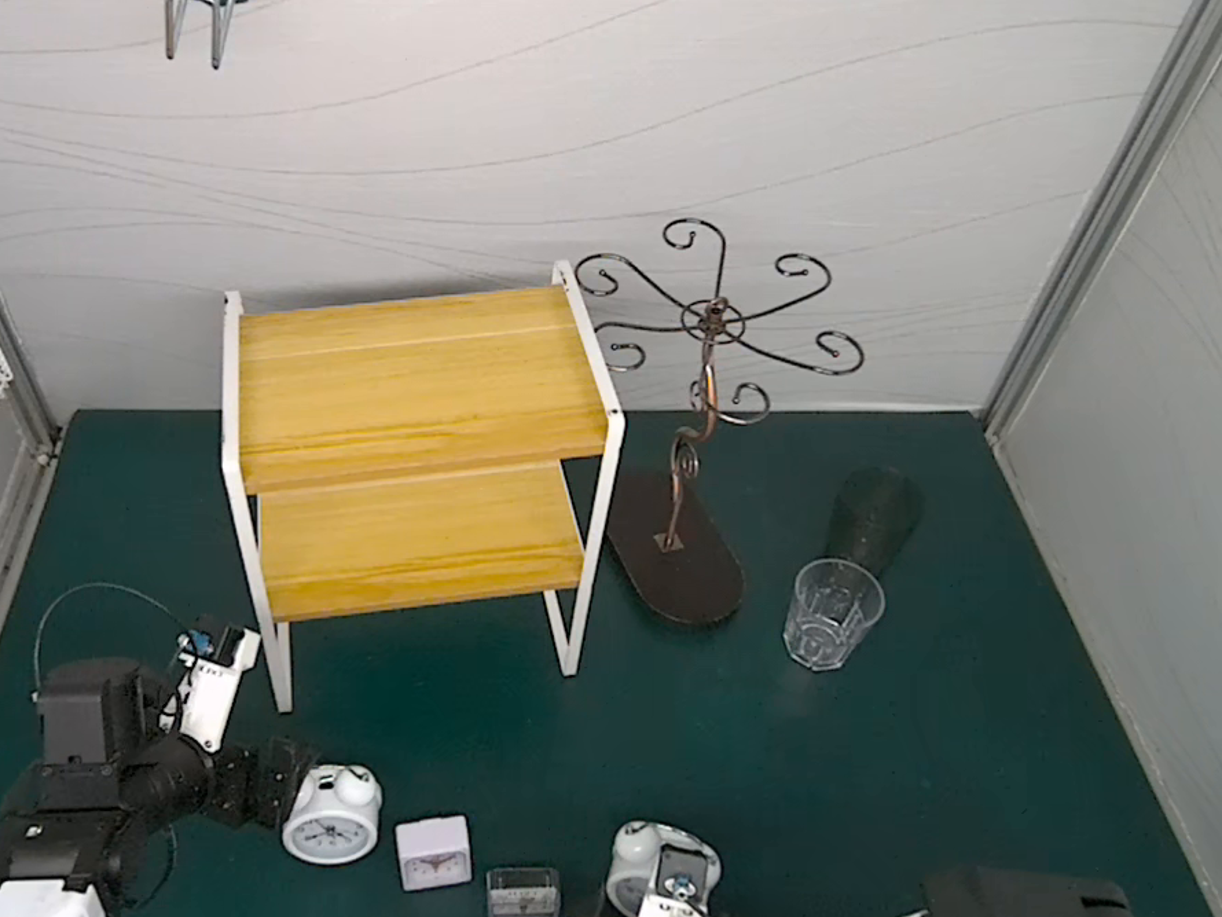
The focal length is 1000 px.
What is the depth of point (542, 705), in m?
1.040
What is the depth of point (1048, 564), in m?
1.162
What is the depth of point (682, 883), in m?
0.649
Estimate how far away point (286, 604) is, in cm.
85.2
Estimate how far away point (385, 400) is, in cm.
79.3
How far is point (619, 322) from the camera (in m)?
0.865
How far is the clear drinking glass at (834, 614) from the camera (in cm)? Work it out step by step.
Real span ~ 11.3 cm
Opposite edges: (823, 669), (846, 559)
Apparent span = sqrt((846 - 823)**2 + (669 - 559)**2) = 112 px
Depth = focal length * real span / apparent span = 1000 * 11.3 / 112 = 100.9 cm
